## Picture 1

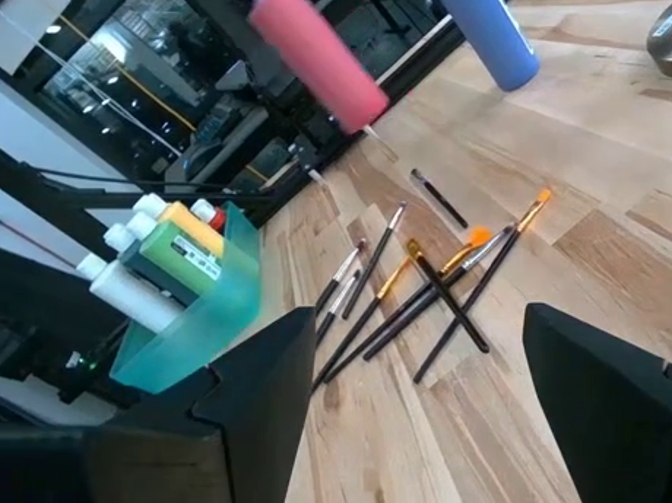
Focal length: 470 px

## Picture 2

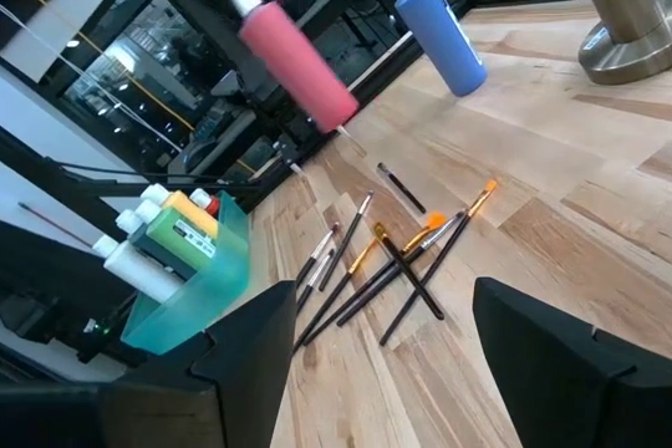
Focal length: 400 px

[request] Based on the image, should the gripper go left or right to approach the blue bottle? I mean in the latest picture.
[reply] right
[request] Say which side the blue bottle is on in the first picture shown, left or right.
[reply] right
